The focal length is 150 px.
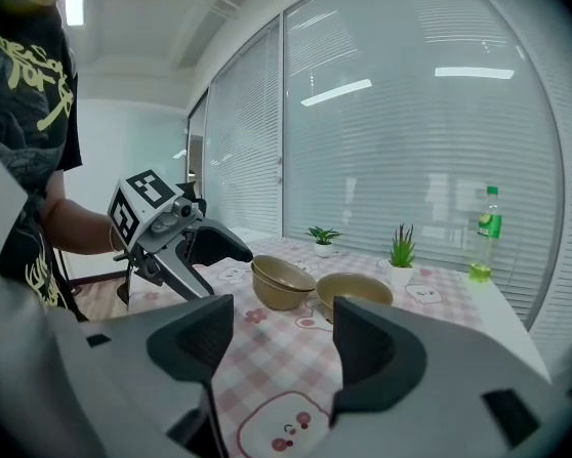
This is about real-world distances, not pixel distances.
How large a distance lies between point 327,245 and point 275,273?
0.806 ft

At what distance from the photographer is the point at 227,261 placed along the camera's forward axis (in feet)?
1.478

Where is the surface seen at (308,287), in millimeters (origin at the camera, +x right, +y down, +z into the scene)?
(39, 103, 261)

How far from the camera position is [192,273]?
0.157 metres

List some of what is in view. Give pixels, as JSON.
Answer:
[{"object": "green bottle", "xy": [487, 232]}]

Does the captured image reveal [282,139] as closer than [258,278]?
No

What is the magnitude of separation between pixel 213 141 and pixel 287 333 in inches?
60.86

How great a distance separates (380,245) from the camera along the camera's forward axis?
50.2 cm

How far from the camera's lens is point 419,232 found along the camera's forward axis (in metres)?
0.409

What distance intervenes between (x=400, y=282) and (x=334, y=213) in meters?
0.366

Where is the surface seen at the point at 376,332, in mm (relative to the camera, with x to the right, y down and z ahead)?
(39, 45, 55)

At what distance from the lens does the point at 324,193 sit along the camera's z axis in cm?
61.8

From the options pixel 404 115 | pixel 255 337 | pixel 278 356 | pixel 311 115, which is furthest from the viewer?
pixel 311 115

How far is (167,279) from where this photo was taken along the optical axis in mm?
149

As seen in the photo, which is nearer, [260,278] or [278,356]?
[278,356]

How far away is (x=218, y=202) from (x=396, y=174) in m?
1.245

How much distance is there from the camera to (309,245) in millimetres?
626

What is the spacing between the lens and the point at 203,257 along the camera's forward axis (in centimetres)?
25.8
